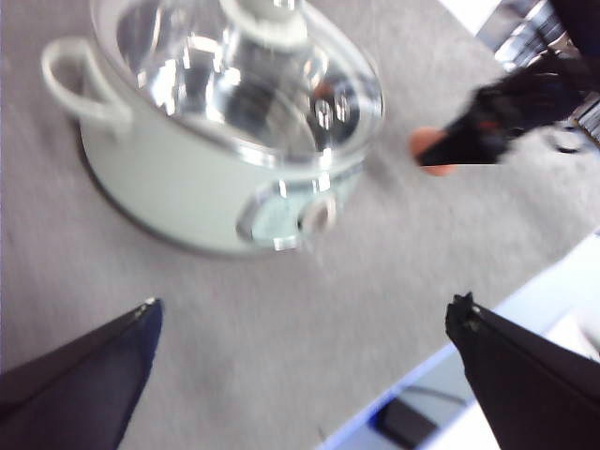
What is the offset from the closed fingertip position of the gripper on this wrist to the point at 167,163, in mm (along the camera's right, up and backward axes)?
(-94, 69, -156)

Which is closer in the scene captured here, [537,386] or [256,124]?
[537,386]

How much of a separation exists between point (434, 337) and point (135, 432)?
0.29 m

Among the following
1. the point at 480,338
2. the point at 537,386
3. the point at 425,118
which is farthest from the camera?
the point at 425,118

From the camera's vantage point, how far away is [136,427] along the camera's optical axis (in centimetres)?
28.6

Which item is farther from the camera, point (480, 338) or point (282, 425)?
point (282, 425)

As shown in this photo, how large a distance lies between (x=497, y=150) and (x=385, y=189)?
14.9 cm

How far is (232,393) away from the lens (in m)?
0.32

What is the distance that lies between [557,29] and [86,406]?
1.503 ft

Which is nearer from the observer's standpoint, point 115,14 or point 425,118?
point 115,14

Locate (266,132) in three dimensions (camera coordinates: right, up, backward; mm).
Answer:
(-43, 99, -452)

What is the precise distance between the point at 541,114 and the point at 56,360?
1.404 feet

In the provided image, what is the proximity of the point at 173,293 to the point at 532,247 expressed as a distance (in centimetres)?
49.3

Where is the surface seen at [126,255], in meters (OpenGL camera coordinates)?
(-0.149, -0.025, -0.351)

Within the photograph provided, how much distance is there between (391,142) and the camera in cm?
61.0

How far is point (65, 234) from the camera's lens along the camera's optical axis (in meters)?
0.34

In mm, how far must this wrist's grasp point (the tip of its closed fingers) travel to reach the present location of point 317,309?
269

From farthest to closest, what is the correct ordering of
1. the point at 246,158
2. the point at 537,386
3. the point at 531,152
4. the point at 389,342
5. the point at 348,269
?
1. the point at 531,152
2. the point at 348,269
3. the point at 389,342
4. the point at 246,158
5. the point at 537,386

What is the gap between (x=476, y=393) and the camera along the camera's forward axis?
117 mm

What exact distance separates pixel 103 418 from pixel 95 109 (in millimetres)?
223

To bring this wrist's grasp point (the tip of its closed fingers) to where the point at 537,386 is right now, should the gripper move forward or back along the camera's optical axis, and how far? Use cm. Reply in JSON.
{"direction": "back", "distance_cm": 4.1}

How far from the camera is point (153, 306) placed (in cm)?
12.2

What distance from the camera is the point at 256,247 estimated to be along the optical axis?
0.35m

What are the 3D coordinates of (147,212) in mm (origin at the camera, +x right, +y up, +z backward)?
(-124, 10, -332)

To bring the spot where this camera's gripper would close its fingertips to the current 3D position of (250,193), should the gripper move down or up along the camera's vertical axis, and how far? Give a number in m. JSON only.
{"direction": "up", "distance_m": 0.049}

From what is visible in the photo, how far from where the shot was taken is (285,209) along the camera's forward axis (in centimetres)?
31.9

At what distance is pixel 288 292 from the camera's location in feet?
1.29
